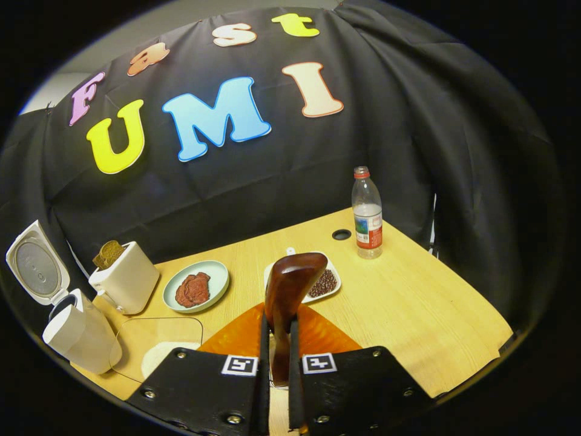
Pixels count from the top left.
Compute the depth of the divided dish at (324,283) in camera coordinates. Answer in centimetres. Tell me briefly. Close to 36.9 centimeters.
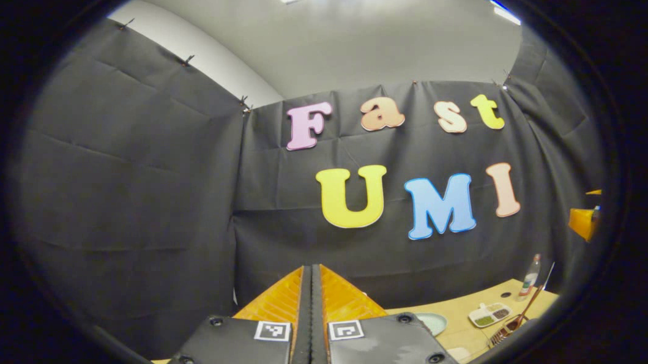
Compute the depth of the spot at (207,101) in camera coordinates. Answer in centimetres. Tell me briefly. Close to 95.8 centimeters.
